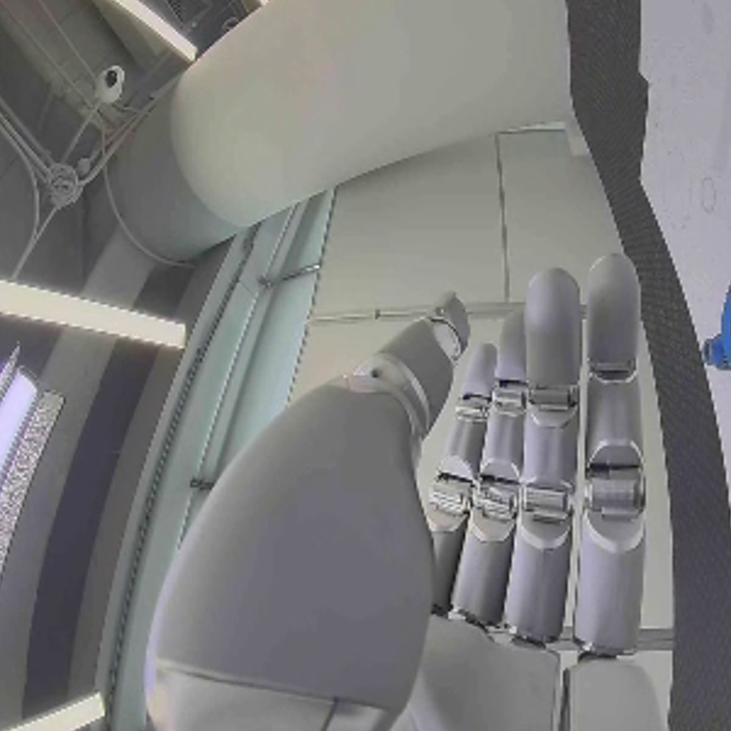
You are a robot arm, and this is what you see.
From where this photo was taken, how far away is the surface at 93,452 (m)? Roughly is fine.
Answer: 1.33m.
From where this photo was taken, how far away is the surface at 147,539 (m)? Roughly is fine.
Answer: 1.37m.
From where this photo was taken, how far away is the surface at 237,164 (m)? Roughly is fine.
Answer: 1.36m.
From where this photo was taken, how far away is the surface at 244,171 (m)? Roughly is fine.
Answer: 1.38m.
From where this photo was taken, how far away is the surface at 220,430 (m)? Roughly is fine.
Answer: 1.84m.
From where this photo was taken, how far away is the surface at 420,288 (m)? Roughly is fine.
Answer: 1.31m.
